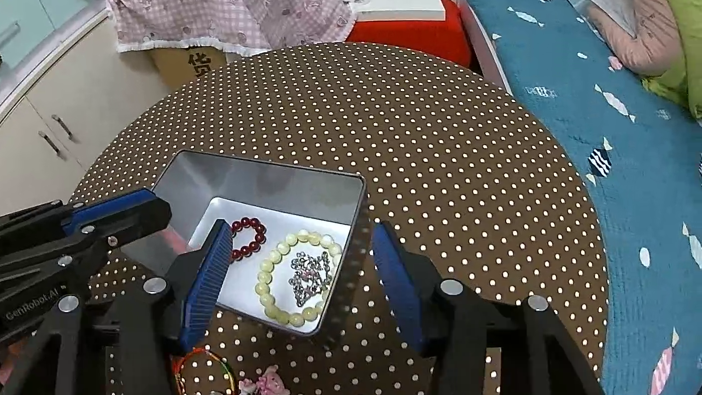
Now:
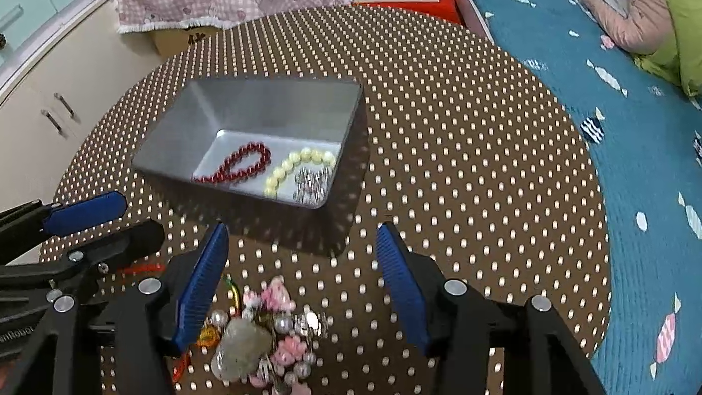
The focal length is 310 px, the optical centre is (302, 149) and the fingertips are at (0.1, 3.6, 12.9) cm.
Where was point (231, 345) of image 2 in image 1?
out of view
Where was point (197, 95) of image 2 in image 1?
[187, 168]
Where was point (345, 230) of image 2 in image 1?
[341, 322]
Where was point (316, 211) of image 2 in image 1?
[311, 331]
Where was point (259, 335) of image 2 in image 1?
out of view
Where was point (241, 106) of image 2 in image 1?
[235, 178]
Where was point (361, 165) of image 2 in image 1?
[361, 250]
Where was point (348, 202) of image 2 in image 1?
[345, 293]
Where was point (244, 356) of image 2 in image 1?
out of view
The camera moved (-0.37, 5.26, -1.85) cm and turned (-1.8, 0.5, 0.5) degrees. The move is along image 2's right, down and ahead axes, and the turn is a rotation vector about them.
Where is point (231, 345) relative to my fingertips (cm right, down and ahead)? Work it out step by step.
Match in image 1: out of view, so can't triangulate
Depth by eye: about 15.3 cm
Right of the camera: about -4.2 cm
Down from the camera: about 11.6 cm
From the fingertips = (right, down, depth) - fingertips = (-4.2, 11.6, 15.3) - (0.1, 3.6, 12.9) = (-4.3, 8.0, 2.4) cm
Between the fingers? no
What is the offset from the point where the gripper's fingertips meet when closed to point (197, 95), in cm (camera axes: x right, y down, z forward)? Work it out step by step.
Match in image 1: (187, 168)
Lens distortion: small
Without the rotation = (187, 168) rotated by (1.8, -0.5, -0.5) degrees = (184, 159)
Shift in y = 159 - 95 = 64 px
Pixels from centre = 159 - 149 = 10 px
Depth = (focal length * move down - pixels from centre * move ahead) / shift = (310 * 5.26 - 10 * (-1.85)) / 64 = (1630.6 - (-18.5)) / 64 = 1649.1 / 64 = 25.8 cm
Right of the camera: about -9.2 cm
Down from the camera: about -4.7 cm
From the fingertips = (right, down, depth) - fingertips = (-9.2, -4.7, 25.8) - (0.1, 3.6, 12.9) = (-9.3, -8.3, 12.9) cm
Between the fingers? no
